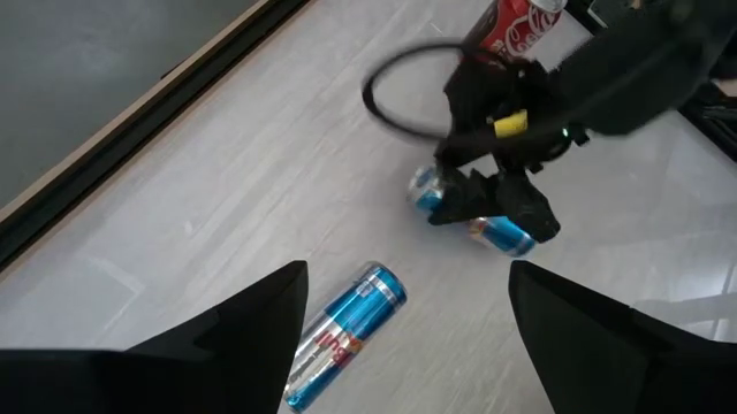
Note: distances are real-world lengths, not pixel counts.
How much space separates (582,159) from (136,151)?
51.0cm

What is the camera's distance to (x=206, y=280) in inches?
12.93

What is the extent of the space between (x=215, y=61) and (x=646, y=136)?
1.876ft

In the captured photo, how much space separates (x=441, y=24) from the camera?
468 millimetres

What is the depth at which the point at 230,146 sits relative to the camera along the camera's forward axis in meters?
0.36

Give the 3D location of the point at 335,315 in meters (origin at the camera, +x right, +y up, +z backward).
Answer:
(-0.030, -0.087, -0.310)

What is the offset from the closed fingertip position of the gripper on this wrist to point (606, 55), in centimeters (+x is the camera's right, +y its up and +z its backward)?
(12.2, 10.6, -9.7)

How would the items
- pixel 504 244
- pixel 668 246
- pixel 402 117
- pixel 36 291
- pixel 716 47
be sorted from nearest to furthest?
pixel 716 47 < pixel 36 291 < pixel 504 244 < pixel 402 117 < pixel 668 246

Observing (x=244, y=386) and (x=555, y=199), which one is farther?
(x=555, y=199)

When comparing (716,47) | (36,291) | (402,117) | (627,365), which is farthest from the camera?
(402,117)

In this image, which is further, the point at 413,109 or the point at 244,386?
the point at 413,109

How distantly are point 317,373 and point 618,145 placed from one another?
1.612 ft

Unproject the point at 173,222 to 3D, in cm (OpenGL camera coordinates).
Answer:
(-17.7, -1.1, -33.1)

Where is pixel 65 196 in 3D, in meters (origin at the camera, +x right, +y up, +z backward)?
(-0.251, 0.012, -0.302)

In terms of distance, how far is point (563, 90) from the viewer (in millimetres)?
228

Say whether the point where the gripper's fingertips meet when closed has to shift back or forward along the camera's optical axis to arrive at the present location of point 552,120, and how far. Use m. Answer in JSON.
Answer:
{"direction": "forward", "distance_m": 0.136}

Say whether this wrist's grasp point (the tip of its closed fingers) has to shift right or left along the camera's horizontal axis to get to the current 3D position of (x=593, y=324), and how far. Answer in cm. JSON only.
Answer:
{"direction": "right", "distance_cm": 3.1}

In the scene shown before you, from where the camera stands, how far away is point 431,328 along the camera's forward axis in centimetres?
37.7

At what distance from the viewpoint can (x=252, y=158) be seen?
0.36 meters

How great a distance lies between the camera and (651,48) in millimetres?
194

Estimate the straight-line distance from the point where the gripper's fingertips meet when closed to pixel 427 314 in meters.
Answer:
0.29

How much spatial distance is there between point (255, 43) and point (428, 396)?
399 millimetres

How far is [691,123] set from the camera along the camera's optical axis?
558 millimetres

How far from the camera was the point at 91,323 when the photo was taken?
0.975ft

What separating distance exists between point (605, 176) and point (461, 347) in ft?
1.00

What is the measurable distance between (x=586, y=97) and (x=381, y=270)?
203 mm

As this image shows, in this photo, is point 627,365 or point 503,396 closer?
point 627,365
